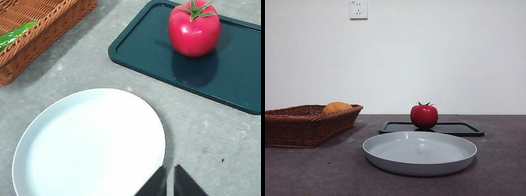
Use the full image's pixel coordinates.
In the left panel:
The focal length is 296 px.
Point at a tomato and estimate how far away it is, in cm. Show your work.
Location: (194, 30)
Opposite edges: (168, 26), (220, 26)
Apparent span = 220 - 168 = 52 px
Physical span ≈ 7.4 cm
Distance = focal length · physical span / apparent span = 296 · 7.4 / 52 = 42.1 cm
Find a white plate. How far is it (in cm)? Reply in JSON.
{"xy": [88, 154], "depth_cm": 37.3}
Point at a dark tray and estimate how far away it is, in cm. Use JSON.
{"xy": [255, 72], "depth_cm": 43.1}
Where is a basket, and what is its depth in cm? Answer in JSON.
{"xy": [18, 12], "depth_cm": 54.8}
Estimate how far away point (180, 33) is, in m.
0.411
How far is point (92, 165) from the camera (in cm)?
36.4
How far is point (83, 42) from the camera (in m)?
0.502
